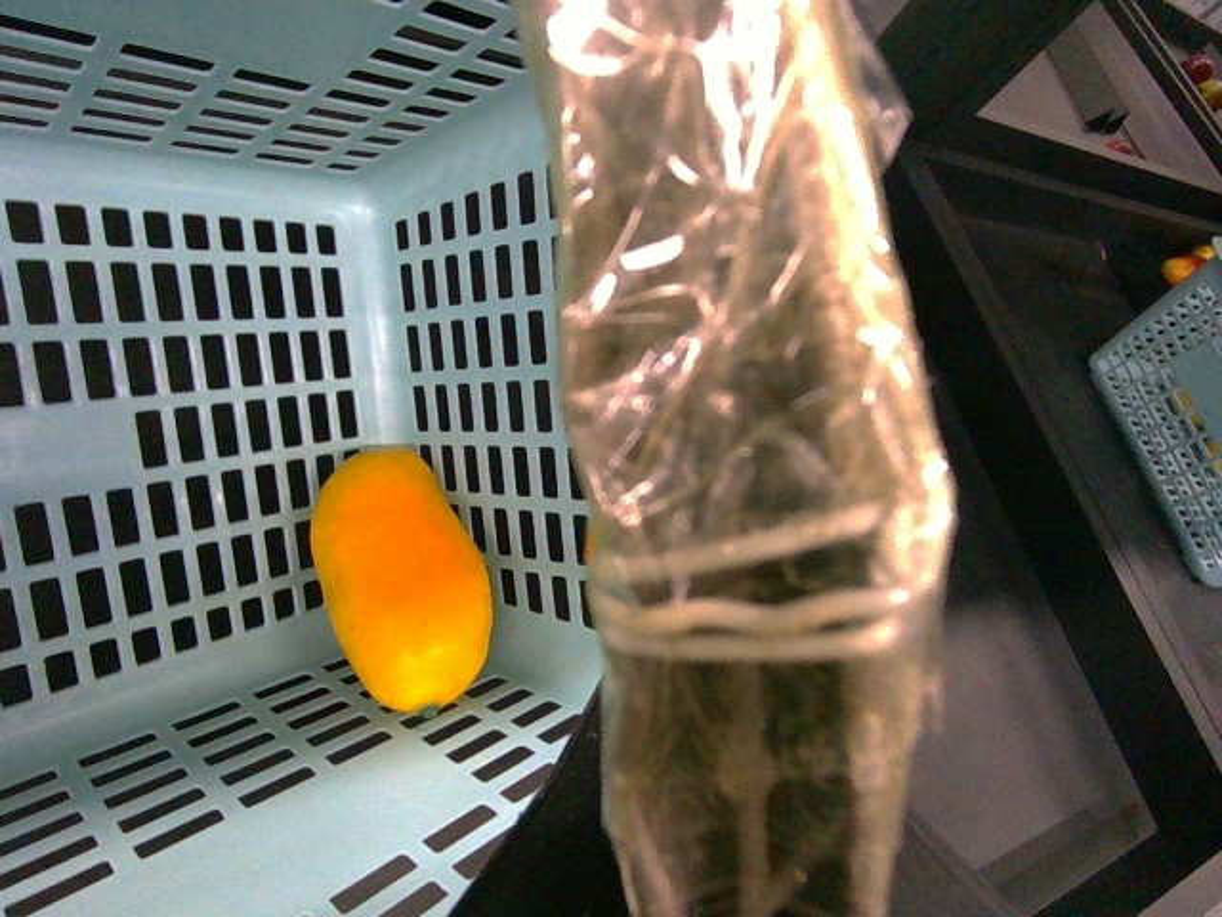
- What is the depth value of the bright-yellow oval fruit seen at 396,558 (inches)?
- approx. 11.4 inches
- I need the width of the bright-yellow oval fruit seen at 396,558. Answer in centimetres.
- approx. 6.1 centimetres
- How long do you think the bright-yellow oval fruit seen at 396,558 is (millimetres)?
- approx. 109 millimetres
